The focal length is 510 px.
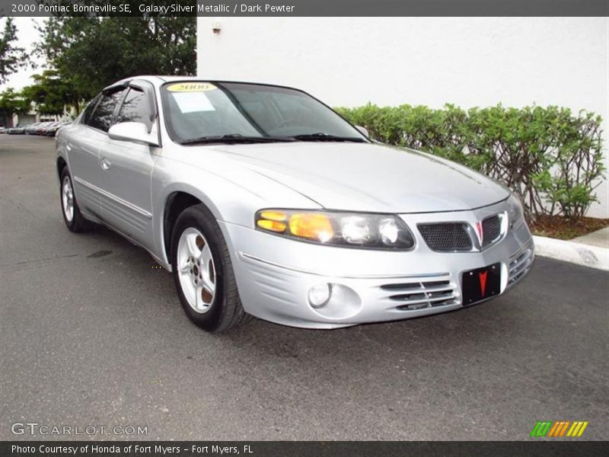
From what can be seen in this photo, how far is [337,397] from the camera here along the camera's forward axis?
2352 millimetres

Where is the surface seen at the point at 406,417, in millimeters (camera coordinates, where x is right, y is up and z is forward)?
(445, -824, 2217)

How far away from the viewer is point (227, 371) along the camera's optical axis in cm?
256

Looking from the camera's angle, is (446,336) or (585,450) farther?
(446,336)

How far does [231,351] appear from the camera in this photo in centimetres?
277

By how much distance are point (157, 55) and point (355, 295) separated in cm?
2305

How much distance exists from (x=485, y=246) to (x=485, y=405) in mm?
783

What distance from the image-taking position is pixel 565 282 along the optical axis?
412cm

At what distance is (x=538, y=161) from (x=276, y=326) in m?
3.86

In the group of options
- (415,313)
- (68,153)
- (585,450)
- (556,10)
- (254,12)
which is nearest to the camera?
(585,450)

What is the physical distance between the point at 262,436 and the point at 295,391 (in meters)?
0.35

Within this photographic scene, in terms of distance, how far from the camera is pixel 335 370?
260cm

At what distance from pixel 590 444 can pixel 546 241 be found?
327 cm

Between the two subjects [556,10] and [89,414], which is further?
[556,10]

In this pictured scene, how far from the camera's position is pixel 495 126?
558 cm

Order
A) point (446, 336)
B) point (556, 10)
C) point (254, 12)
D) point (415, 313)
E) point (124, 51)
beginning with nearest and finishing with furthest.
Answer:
1. point (415, 313)
2. point (446, 336)
3. point (556, 10)
4. point (254, 12)
5. point (124, 51)

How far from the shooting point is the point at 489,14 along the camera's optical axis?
7086mm

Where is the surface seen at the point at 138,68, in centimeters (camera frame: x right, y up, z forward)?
(-764, 733, 2328)

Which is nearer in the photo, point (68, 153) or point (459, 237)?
point (459, 237)

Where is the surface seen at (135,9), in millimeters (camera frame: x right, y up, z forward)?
(-7941, 10261, 23750)

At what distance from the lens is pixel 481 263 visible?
8.25 ft

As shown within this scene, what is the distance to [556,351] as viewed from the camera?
9.43 ft

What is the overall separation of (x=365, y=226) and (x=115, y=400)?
4.57 ft
